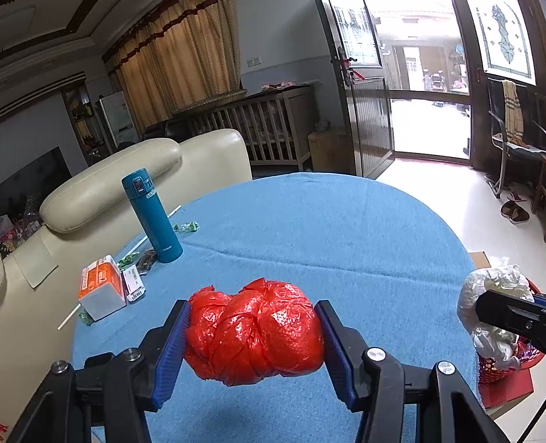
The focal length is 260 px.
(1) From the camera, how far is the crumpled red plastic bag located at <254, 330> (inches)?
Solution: 3.8 inches
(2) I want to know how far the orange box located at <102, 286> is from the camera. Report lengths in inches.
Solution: 16.0 inches
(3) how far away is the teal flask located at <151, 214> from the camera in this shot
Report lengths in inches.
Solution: 19.9 inches
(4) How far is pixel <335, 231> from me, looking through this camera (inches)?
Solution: 21.1 inches
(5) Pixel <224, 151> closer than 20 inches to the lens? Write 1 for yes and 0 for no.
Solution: 0
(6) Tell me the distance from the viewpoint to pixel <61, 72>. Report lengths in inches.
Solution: 105.8 inches
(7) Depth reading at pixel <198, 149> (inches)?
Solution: 36.9 inches
